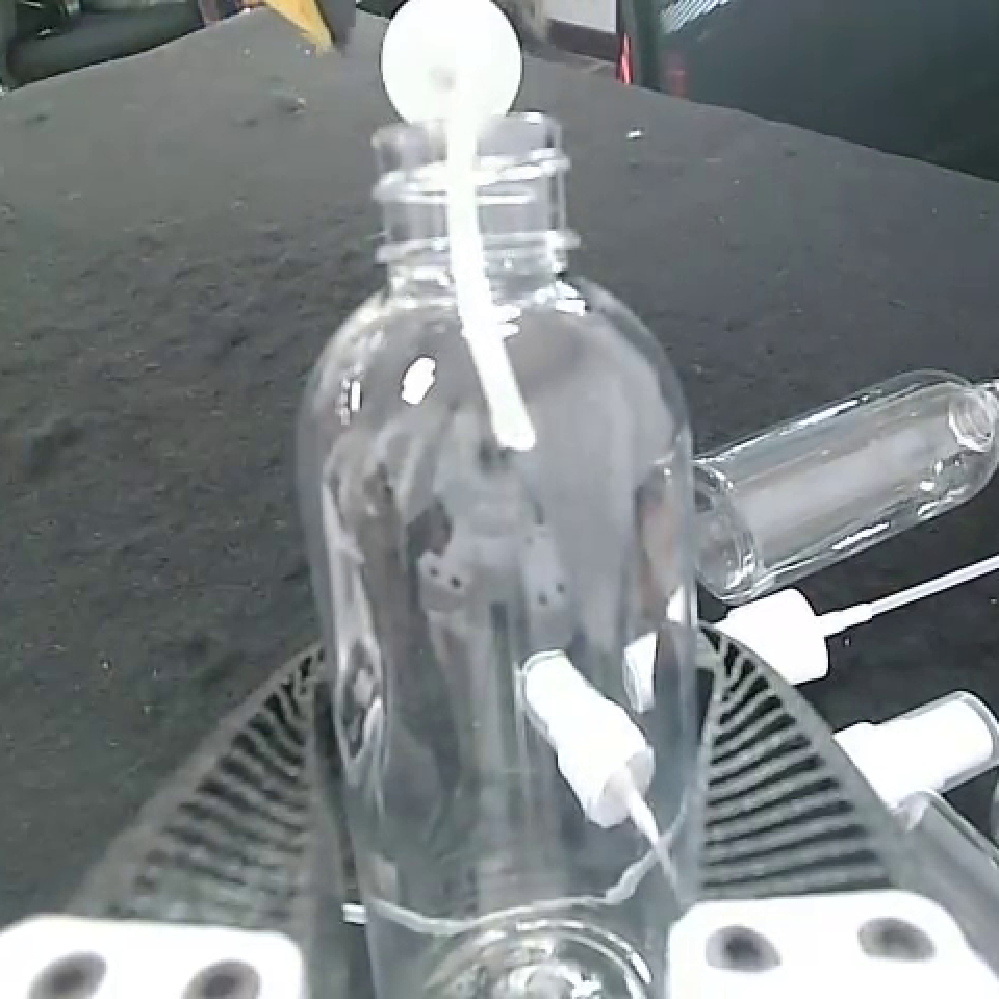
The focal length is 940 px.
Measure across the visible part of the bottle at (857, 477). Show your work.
Real size ≈ 4.2 cm
Edges: (828, 406), (883, 538)
Apparent size = √((883 − 828)² + (538 − 406)²) = 143 px
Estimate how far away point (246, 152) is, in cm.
48.7
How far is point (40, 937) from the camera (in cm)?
10.0
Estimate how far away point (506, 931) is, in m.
0.141
